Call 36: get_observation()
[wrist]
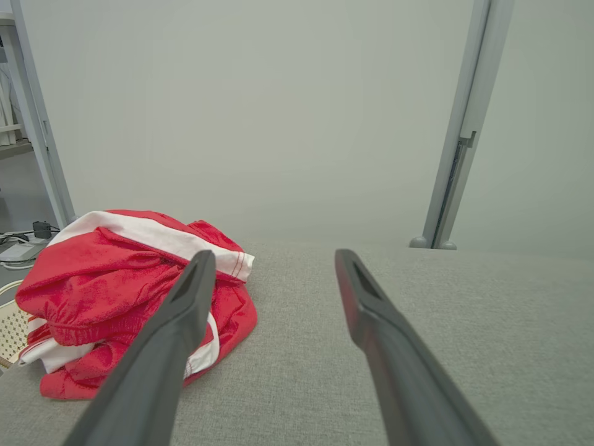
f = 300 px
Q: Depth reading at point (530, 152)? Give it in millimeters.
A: 674 mm
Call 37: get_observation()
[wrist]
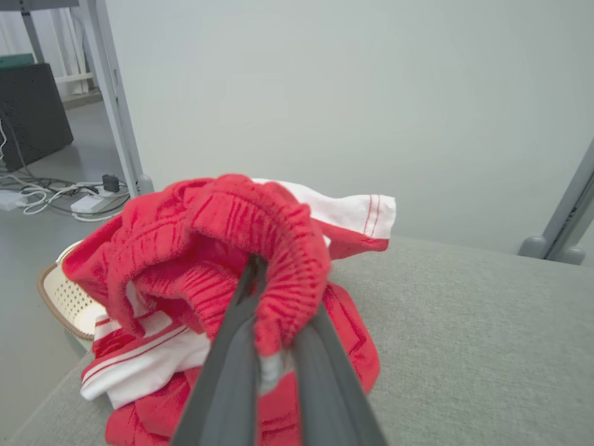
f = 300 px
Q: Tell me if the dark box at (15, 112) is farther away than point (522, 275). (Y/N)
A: Y
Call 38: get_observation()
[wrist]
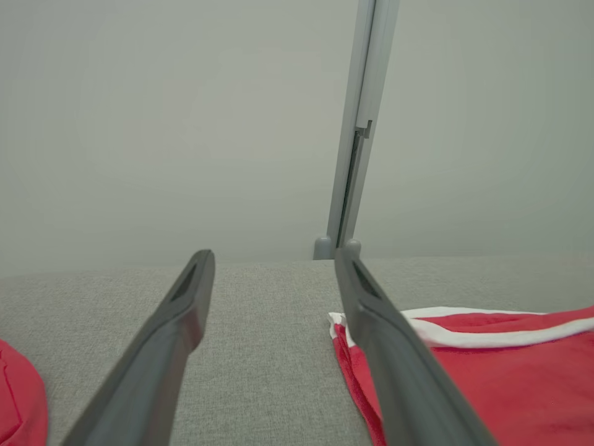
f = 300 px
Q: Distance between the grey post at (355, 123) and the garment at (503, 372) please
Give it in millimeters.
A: 512 mm
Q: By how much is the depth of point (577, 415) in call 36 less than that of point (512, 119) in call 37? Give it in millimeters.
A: 352 mm
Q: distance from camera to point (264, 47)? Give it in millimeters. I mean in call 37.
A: 608 mm
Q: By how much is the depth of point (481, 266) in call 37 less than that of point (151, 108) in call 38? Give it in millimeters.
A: 200 mm
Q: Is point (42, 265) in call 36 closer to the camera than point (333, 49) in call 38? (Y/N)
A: Y
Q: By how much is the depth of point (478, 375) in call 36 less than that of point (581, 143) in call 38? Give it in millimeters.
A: 461 mm
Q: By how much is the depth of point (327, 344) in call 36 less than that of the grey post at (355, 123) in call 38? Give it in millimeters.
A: 352 mm
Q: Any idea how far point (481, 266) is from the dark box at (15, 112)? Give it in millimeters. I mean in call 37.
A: 1922 mm
